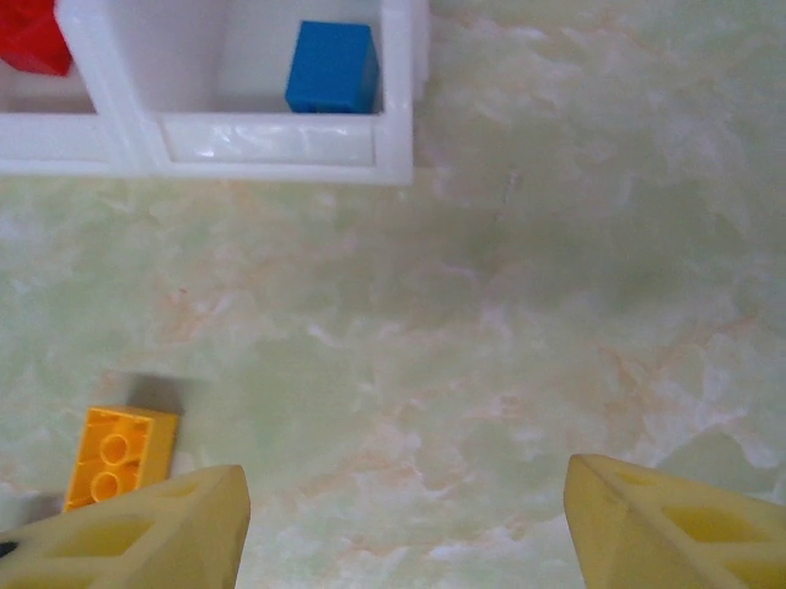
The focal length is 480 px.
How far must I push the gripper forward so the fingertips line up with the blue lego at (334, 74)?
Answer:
15.7 centimeters.
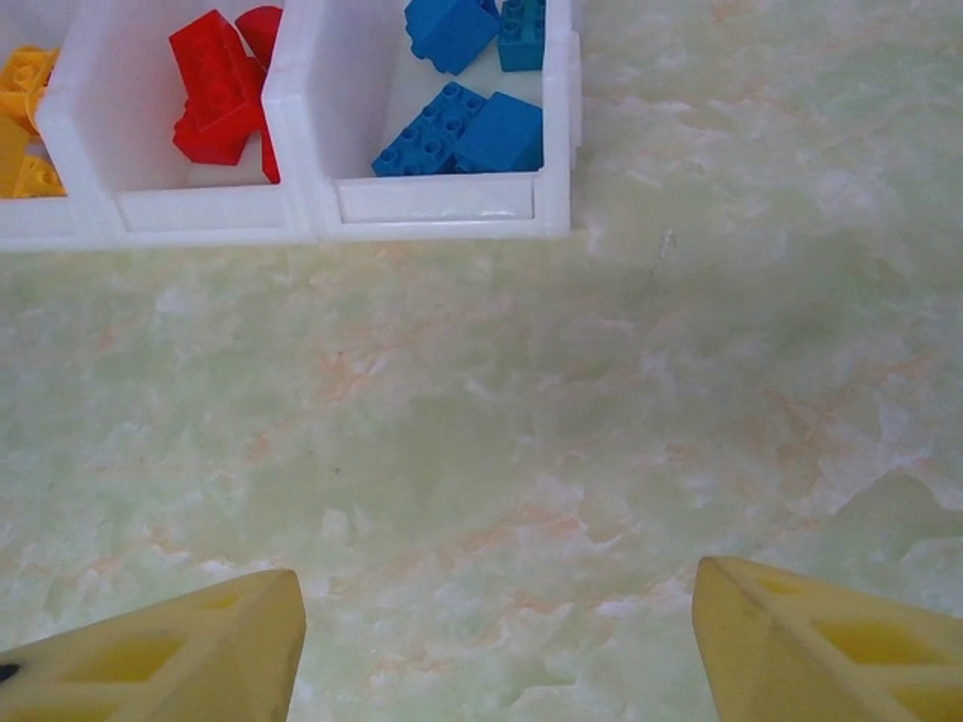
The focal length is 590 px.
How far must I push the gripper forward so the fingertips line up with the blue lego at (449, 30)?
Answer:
27.9 centimeters.
